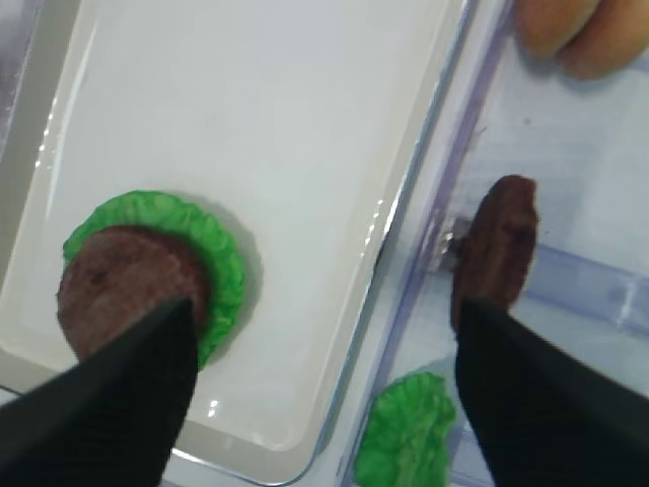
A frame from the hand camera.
With a tolerance of 2cm, is the gripper pointed at the tray at 278,114?
Answer:
no
Question for the scene: gripper goes 10cm ahead in its facing direction — is the meat patty at 127,269 still beyond it?
Answer:
yes
How much farther forward along the gripper's axis is the tray at 278,114 than the fingertips? Round it.
Answer:
22cm
I need to center on the meat patty at 127,269. Shift left or right?
Answer:
left
